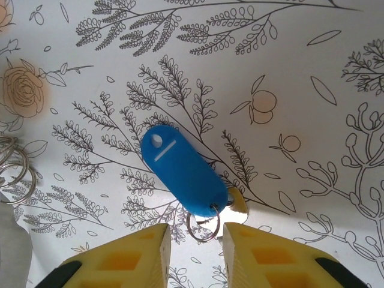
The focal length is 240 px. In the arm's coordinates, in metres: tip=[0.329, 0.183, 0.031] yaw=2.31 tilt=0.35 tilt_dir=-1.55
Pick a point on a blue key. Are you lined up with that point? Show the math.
Blue key: pixel (183, 171)
Spot straight below the gripper: (203, 216)
Error right in the picture ≈ -0.009 m
Error up in the picture ≈ 0.021 m
Picture right, in the arm's axes = (cos(yaw), sin(yaw)) = (cos(2.31), sin(2.31)) = (-0.674, 0.739)
Picture up, in the arm's axes = (-sin(yaw), cos(yaw)) = (-0.739, -0.674)
Move = error right * picture right + error up * picture up = -0.009 * (-0.674, 0.739) + 0.021 * (-0.739, -0.674) = (-0.009, -0.021) m
Goal = tip + move = (0.329, 0.183) + (-0.009, -0.021) = (0.320, 0.162) m
Distance to move = sqrt((-0.009)^2 + (-0.021)^2) = 0.023 m
Lined up (within 0.02 m)? 0.023 >= 0.02, so no
